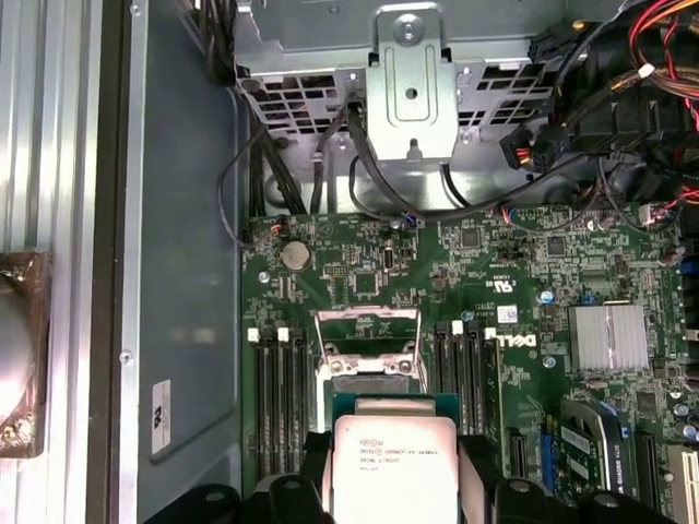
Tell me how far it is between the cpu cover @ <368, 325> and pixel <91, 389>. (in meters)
0.180 meters
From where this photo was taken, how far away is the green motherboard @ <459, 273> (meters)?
0.300 meters
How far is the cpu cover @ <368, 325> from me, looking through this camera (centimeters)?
30.1 centimeters
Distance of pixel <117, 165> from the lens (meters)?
0.164 meters
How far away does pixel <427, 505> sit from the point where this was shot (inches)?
5.6 inches
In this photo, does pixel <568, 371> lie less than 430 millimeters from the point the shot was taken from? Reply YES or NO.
YES
